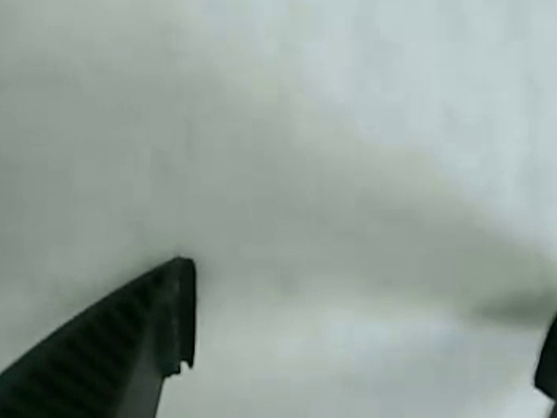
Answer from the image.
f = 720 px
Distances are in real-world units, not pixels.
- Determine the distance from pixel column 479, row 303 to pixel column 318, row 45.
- 5.1 centimetres.
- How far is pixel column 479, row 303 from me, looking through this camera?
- 12.0 centimetres.
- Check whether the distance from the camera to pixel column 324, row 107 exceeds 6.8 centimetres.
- Yes.
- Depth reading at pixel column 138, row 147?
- 10.7 centimetres.
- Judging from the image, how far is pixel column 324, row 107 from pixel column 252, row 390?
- 5.1 centimetres.
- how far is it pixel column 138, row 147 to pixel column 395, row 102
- 3.9 centimetres.
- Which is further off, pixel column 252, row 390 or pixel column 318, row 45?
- Pixel column 252, row 390.
